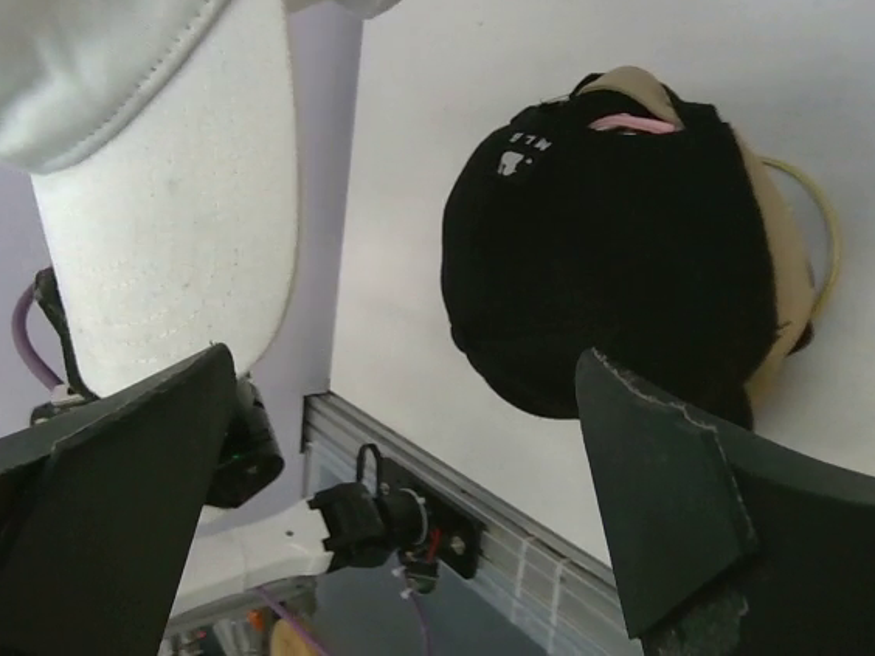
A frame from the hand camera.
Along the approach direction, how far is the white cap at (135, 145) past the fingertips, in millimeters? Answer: 53 millimeters
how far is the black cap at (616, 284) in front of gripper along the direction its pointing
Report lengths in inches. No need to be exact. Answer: 3 inches
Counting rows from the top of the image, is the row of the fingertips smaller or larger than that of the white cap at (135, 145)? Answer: larger
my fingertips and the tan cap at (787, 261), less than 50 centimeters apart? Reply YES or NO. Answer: YES
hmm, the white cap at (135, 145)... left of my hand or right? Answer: left
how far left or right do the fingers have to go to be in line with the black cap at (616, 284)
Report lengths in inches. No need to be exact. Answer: right: 3 inches
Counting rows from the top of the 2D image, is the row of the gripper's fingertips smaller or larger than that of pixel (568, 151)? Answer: larger
